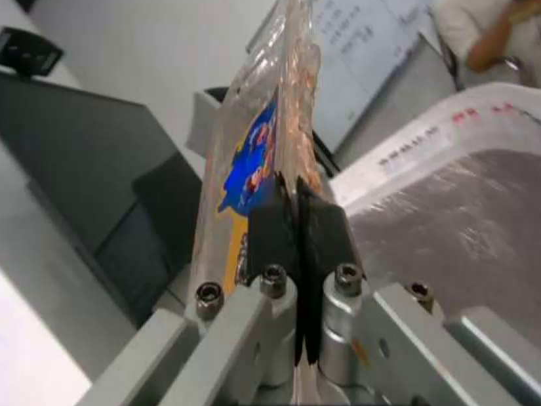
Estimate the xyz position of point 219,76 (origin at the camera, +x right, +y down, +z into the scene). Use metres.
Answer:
(-0.426, -0.788, 2.632)

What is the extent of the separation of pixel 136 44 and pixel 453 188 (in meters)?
2.906

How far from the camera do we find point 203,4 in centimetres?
256.5

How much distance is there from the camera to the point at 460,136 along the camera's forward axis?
0.666 ft

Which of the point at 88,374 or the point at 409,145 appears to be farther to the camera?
the point at 88,374

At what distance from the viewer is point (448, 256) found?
253mm

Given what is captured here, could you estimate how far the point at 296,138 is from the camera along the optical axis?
14.7 centimetres

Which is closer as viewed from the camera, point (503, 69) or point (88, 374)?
point (88, 374)

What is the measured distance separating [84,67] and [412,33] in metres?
2.765

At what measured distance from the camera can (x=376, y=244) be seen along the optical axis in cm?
29.3

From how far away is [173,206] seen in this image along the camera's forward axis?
1.186 meters

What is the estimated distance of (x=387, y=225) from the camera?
276 millimetres

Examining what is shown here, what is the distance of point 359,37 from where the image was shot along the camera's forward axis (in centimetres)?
262.3

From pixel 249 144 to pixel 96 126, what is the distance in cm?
104.2

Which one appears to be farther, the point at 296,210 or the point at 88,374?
the point at 88,374

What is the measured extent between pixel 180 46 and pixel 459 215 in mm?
2733

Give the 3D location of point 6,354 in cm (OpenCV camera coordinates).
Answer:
(-63.6, 27.3, 75.0)

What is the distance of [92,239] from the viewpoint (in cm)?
74.5

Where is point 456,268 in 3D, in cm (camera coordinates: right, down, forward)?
(14.6, 3.9, 25.4)

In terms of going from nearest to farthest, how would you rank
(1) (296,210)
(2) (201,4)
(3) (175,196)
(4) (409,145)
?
1. (1) (296,210)
2. (4) (409,145)
3. (3) (175,196)
4. (2) (201,4)

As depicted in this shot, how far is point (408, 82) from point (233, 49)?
1546mm

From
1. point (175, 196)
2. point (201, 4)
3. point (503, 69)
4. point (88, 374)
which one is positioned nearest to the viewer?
point (88, 374)

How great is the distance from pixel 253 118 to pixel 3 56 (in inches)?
47.36
